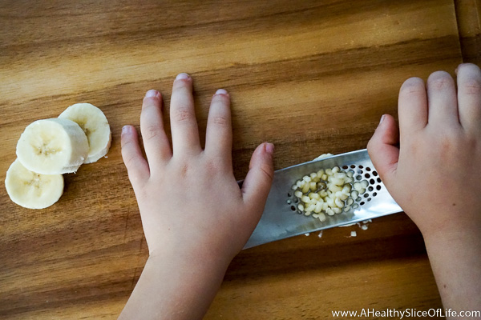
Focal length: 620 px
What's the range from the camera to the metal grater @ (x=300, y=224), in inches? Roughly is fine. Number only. 14
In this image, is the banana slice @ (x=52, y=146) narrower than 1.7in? yes
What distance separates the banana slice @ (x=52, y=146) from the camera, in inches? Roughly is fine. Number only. 14
